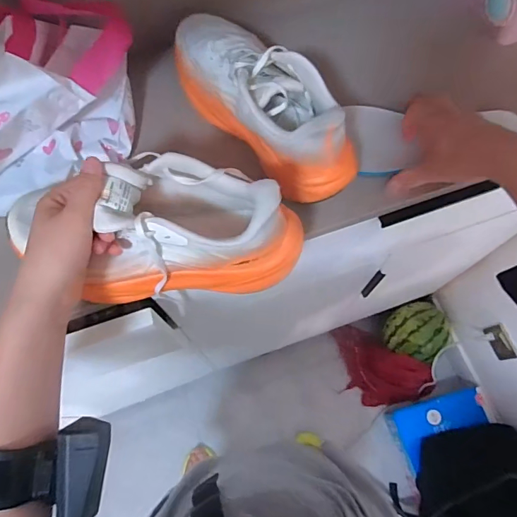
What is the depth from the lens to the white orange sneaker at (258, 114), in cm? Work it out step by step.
Edge pixels: (184, 18), (353, 181)
Actual size parallel to the image plane: about 24.1 cm
Size in pixels = sqrt((353 - 184)^2 + (181 - 18)^2) = 235 px
Focal length: about 430 px
Depth = focal length * actual size / size in pixels = 430 * 24.1 / 235 = 44.1 cm
